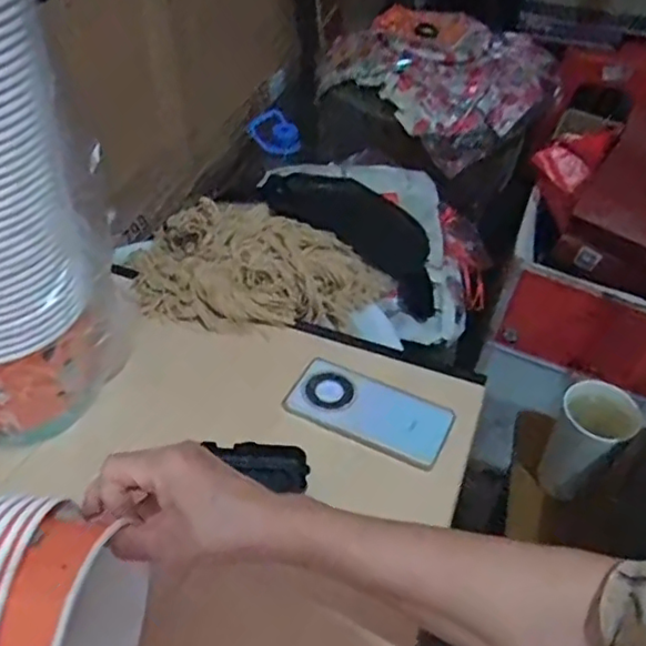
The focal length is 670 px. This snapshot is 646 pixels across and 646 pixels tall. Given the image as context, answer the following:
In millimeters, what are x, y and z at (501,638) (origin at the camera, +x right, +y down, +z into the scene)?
(109, 194, 411)

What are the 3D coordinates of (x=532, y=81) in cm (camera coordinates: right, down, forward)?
(41.4, -47.7, 132.5)

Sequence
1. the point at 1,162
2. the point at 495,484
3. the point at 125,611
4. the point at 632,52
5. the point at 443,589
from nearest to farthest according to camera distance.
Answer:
1. the point at 443,589
2. the point at 1,162
3. the point at 125,611
4. the point at 495,484
5. the point at 632,52

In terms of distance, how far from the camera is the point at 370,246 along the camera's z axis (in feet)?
3.601

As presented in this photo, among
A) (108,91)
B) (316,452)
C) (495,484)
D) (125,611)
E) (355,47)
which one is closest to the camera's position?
(125,611)

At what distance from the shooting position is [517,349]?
4.226 ft

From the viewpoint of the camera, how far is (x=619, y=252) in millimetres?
1226

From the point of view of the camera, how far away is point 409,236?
1080mm

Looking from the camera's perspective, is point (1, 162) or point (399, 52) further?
point (399, 52)

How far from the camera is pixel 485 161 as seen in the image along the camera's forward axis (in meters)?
1.287

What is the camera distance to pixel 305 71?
4.973ft

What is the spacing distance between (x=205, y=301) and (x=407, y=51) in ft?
2.843

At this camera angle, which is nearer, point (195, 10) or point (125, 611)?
point (125, 611)

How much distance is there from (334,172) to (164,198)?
321 millimetres

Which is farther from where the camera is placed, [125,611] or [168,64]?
[168,64]

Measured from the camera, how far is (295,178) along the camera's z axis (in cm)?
111.6

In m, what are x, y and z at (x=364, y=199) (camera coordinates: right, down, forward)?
(0.069, -0.205, 1.109)

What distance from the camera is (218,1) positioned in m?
1.279

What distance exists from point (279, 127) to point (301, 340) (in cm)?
79.1

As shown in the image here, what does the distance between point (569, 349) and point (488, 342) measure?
0.149m

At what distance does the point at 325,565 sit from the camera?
43.0 centimetres

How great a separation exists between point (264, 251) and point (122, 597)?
405 millimetres

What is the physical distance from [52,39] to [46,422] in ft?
1.997
